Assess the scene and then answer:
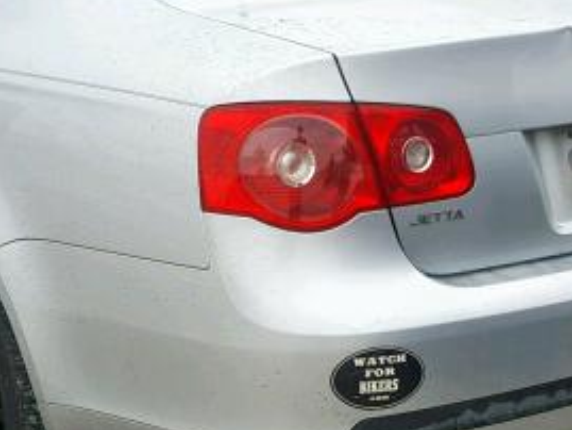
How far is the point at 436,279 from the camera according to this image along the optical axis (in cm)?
223

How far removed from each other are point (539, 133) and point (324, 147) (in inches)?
16.5

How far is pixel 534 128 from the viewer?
2.32m

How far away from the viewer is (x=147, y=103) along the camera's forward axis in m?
2.30

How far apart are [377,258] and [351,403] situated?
0.78ft

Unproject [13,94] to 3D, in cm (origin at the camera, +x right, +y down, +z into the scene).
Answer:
(-53, -23, 257)

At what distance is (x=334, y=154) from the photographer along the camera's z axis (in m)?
2.17

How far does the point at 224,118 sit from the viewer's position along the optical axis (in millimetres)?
2189

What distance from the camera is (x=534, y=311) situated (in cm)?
226

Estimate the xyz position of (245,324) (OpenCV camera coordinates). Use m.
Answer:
(-0.07, 0.18, 2.17)

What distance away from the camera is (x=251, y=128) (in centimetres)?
217

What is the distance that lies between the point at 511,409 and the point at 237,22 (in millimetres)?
831

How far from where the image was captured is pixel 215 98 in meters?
2.20

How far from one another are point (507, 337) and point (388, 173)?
34cm

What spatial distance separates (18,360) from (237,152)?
726 mm

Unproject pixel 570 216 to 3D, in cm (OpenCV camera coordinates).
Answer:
(51, 0, 239)

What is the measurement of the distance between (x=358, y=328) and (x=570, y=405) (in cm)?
46

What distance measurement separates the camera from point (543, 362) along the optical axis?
7.50ft
